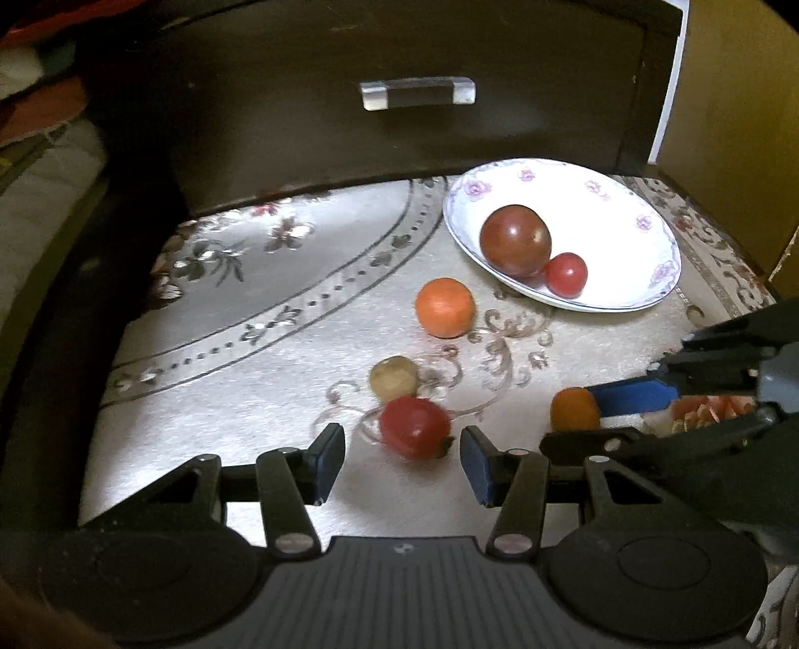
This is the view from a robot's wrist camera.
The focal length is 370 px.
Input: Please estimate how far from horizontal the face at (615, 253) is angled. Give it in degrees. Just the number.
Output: 9
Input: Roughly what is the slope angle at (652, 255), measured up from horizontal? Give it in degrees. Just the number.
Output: 46
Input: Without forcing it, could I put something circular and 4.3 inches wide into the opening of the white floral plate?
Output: Yes
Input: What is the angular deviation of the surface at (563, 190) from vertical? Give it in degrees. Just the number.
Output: 58
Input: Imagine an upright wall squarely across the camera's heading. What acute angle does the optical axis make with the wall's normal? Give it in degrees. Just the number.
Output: 50
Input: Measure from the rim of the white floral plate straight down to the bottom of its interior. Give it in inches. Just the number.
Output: 1.1
